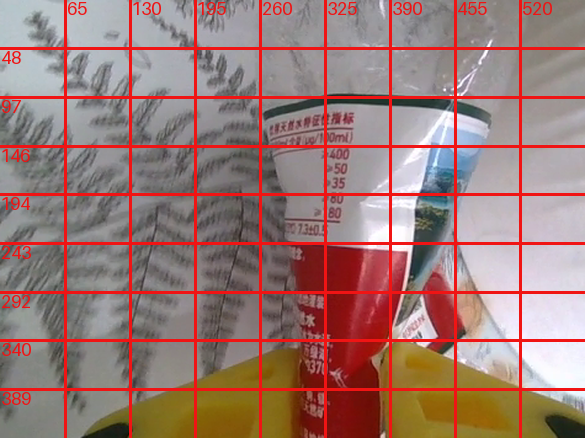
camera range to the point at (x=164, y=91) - 13 centimetres
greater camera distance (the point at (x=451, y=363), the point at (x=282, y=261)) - the point at (x=282, y=261)
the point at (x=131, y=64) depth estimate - 12 centimetres
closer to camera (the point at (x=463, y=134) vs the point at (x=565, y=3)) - the point at (x=463, y=134)
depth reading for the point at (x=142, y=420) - 7 centimetres
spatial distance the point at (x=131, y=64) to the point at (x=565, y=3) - 13 centimetres
